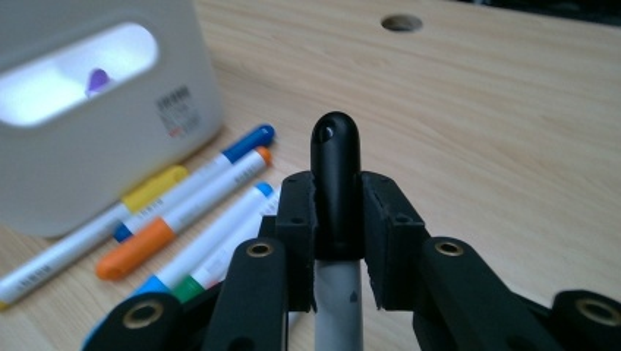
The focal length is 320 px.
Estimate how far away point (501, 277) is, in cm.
18.2
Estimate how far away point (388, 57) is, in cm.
33.5
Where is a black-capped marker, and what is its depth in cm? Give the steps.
Position in the image: (336, 165)
Edges: (333, 111), (340, 259)
Span in pixels = sqrt((340 - 333)^2 + (259 - 111)^2) = 148 px
Real span: about 4.6 cm
Distance from the camera = focal length * real span / span in pixels = 320 * 4.6 / 148 = 9.9 cm
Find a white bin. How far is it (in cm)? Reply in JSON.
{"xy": [94, 168], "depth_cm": 19.5}
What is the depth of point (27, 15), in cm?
13.6
